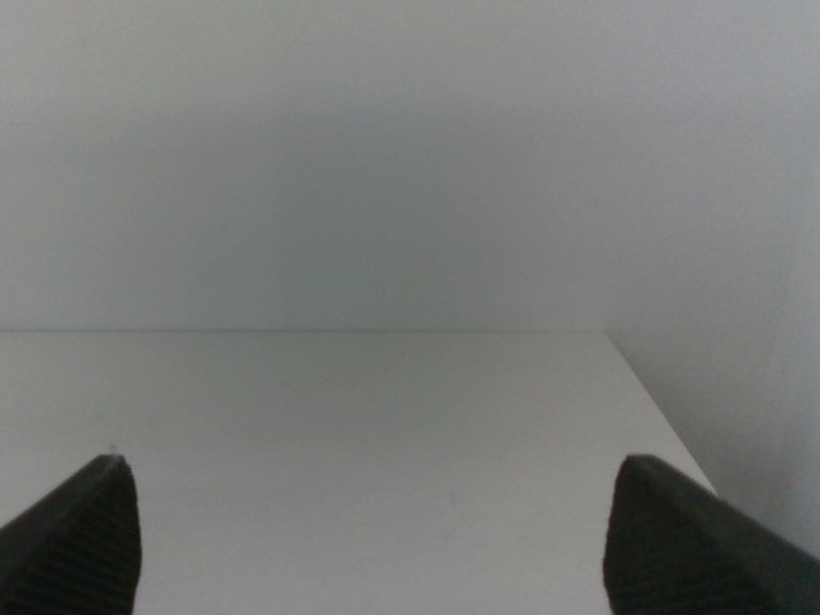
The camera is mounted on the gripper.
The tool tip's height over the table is 19.8 centimetres.
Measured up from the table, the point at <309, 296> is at 3.5 centimetres.
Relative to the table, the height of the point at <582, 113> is 18.8 centimetres.
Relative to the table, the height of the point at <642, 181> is 13.6 centimetres.
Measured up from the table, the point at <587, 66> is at 22.2 centimetres.
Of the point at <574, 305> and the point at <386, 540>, the point at <574, 305> is higher.
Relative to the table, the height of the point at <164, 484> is 0.0 centimetres.
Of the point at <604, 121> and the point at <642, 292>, the point at <642, 292> is lower.
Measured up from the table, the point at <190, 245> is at 8.0 centimetres.
